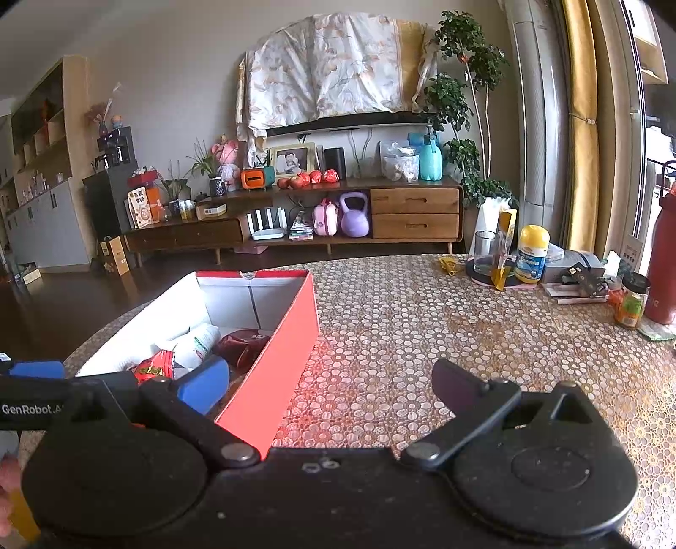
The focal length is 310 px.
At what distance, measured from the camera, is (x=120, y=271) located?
2148 mm

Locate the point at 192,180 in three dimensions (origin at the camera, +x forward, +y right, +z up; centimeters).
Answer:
(212.4, -105.7, 81.1)

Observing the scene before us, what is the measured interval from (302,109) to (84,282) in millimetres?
2360

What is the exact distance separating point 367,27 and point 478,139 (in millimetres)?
909

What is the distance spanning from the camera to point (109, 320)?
1.595 meters

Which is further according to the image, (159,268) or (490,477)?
(159,268)

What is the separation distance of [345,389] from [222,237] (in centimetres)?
181.5

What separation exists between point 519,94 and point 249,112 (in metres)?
1.564

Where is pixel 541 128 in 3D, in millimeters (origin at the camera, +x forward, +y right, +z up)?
(1189, 1056, 807)

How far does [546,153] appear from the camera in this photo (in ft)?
4.021

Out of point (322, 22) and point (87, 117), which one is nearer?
point (322, 22)

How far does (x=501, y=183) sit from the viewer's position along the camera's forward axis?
1.507m

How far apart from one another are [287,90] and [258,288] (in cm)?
172.8

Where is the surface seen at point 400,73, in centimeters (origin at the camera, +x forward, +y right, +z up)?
(146.3, 38.9, 121.9)

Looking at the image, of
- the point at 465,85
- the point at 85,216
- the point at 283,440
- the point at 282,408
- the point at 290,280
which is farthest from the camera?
the point at 85,216

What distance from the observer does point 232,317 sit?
494 mm

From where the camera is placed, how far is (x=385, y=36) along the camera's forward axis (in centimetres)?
135.2

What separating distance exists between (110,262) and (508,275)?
2.708 m

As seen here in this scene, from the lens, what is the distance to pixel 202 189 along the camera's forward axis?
6.995ft

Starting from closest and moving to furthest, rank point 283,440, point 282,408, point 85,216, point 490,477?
point 490,477, point 283,440, point 282,408, point 85,216

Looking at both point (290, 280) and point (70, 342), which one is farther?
point (70, 342)

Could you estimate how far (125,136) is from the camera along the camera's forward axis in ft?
6.551

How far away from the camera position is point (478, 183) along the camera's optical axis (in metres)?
1.497
